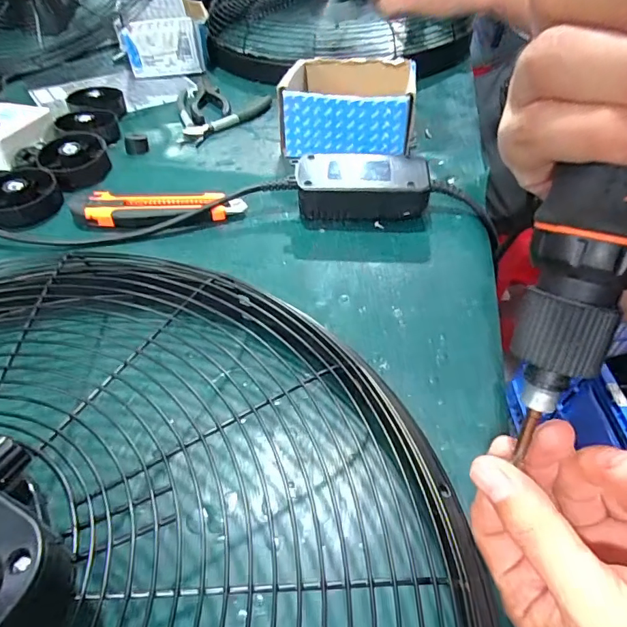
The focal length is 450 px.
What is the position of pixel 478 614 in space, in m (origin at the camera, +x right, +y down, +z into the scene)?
(0.078, 0.142, 0.213)

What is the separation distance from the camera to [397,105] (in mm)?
433

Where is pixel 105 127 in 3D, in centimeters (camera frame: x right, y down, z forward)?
(-24.0, -21.4, 52.2)

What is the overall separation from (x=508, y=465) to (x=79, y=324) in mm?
301

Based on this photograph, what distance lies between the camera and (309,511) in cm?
25.4

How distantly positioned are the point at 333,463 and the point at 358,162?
26.4 cm

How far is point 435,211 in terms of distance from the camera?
416 mm

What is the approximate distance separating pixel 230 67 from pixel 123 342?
0.512 m

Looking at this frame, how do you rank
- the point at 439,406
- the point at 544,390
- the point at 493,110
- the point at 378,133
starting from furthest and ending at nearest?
the point at 493,110
the point at 378,133
the point at 439,406
the point at 544,390

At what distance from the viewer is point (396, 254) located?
1.268 ft

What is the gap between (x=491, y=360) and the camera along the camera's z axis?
0.316 m

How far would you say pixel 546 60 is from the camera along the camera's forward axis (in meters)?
0.136

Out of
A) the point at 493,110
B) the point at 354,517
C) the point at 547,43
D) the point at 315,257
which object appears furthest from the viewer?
the point at 493,110

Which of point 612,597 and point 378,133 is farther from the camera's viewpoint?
point 378,133

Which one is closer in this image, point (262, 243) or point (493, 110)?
point (262, 243)

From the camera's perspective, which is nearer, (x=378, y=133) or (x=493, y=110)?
(x=378, y=133)

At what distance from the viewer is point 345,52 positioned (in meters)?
0.776

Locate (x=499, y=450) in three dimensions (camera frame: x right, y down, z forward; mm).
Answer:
(79, 58, 193)

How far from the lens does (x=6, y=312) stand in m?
0.329

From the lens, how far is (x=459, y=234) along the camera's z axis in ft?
1.304

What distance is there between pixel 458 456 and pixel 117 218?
13.51 inches

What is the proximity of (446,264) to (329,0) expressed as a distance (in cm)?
53.3

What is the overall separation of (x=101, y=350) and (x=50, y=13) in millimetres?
566
